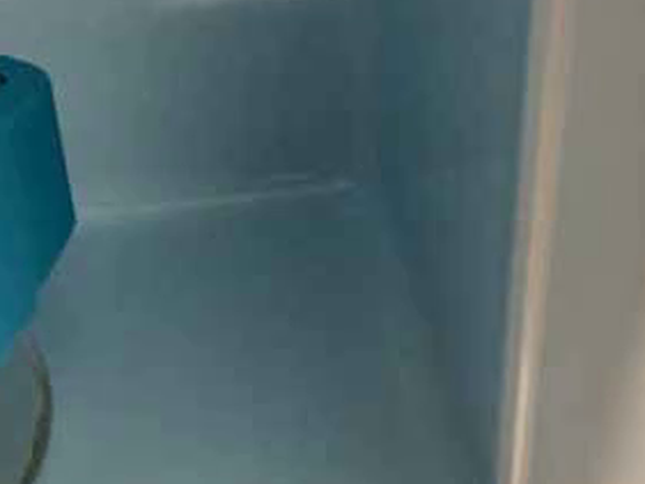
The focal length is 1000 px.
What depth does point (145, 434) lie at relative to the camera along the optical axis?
0.706 feet

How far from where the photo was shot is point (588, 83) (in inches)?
4.58

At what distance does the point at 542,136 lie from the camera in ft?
0.434

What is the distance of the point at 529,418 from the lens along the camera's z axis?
5.96 inches

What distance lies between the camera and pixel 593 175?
0.385ft

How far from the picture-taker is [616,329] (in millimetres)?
115

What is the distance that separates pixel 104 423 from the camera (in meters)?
0.220

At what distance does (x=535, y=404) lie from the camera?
0.147 m
